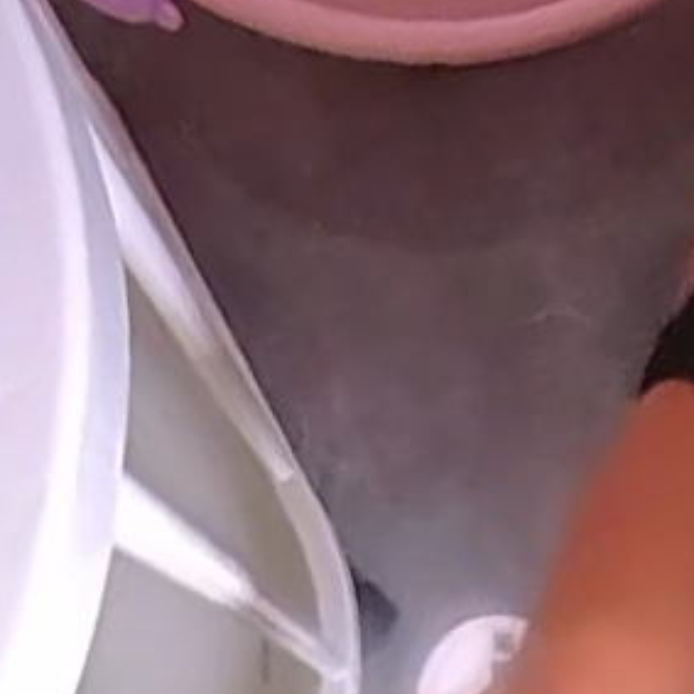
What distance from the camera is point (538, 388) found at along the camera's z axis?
2.084 feet

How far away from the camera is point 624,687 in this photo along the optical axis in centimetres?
26.4

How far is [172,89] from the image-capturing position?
66.5 cm

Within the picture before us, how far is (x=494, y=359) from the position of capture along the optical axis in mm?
645

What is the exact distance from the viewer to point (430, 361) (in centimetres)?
65.5

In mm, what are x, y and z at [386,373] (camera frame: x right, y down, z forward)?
(19, 12, 656)

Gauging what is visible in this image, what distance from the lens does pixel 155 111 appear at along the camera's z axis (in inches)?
26.46

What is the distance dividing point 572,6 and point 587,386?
0.17 metres

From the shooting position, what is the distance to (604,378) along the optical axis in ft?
2.08

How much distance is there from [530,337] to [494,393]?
1.25 inches

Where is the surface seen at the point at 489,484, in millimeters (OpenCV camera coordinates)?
(63, 60, 626)

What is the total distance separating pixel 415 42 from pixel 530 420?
0.18m

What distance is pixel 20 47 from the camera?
188 millimetres

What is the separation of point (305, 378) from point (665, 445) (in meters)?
0.38

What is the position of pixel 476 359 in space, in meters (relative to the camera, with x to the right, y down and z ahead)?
(0.060, 0.006, 0.649)

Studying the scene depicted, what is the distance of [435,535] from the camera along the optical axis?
623 mm

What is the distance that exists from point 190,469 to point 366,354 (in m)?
0.13

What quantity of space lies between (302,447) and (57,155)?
461 millimetres
